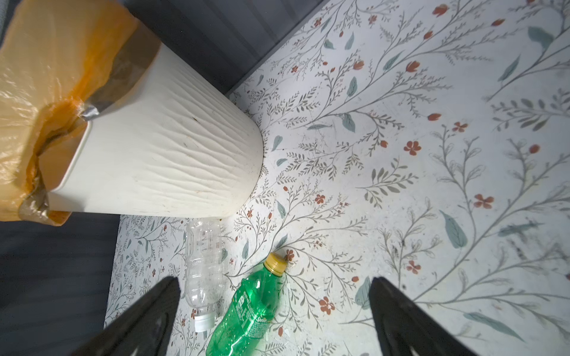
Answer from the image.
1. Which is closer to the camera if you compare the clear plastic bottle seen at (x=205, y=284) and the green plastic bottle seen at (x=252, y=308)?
The green plastic bottle
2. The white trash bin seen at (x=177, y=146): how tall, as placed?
Approximately 9.3 inches
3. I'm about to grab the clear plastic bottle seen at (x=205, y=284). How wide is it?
Approximately 2.5 inches
